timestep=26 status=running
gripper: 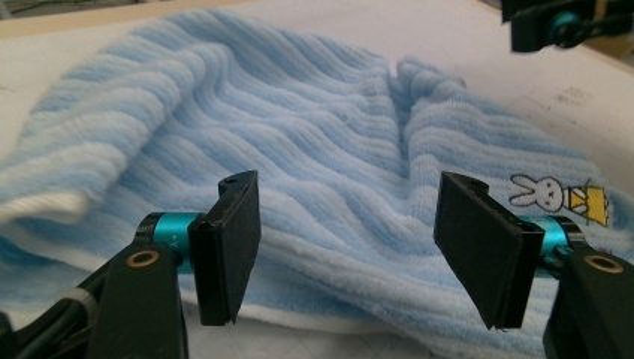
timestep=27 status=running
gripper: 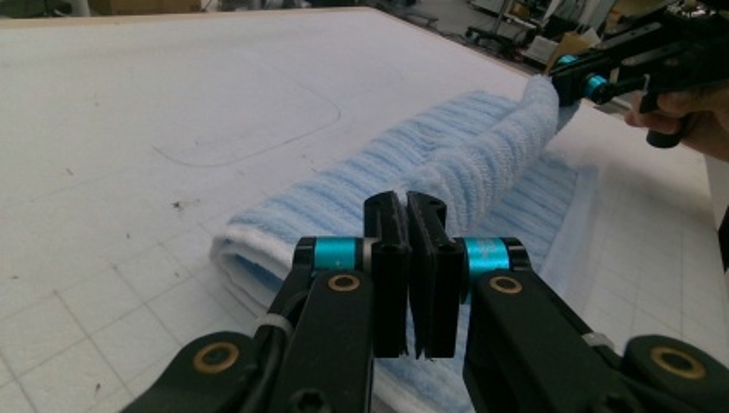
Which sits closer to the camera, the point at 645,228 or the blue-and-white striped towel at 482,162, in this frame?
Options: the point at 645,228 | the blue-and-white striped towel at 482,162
the blue-and-white striped towel at 482,162
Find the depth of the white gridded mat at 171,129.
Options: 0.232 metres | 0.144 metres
0.232 metres
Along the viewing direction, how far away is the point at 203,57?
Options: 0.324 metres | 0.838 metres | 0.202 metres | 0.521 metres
0.324 metres
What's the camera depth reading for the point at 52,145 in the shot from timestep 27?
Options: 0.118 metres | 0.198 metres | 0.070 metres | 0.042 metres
0.198 metres
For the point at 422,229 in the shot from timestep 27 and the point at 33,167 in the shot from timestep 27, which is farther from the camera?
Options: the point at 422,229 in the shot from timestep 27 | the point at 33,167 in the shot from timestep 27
the point at 33,167 in the shot from timestep 27
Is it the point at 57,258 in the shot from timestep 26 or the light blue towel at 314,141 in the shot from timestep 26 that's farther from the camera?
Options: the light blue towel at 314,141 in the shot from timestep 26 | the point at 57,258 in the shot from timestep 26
the light blue towel at 314,141 in the shot from timestep 26
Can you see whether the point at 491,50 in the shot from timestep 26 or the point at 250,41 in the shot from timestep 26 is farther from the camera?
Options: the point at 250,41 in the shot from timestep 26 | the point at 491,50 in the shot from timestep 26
the point at 491,50 in the shot from timestep 26
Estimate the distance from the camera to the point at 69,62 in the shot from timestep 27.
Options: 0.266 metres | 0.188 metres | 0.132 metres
0.266 metres
